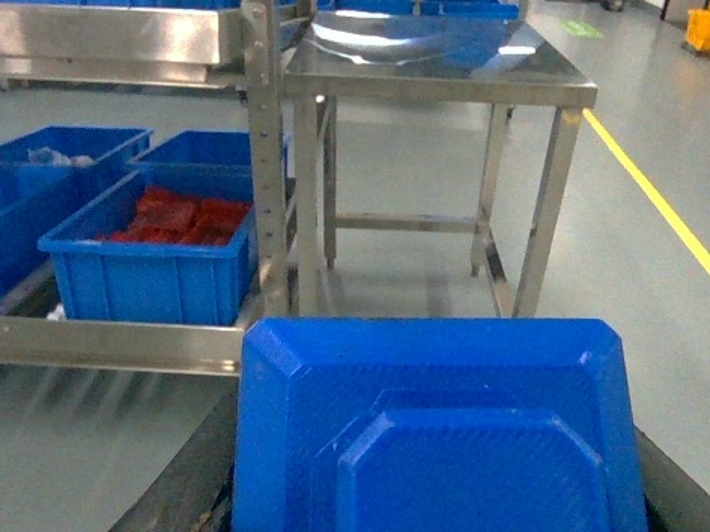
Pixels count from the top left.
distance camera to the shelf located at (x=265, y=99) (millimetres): 993
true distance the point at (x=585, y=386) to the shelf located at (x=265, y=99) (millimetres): 986
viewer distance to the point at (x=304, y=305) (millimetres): 1365
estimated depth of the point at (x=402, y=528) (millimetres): 62
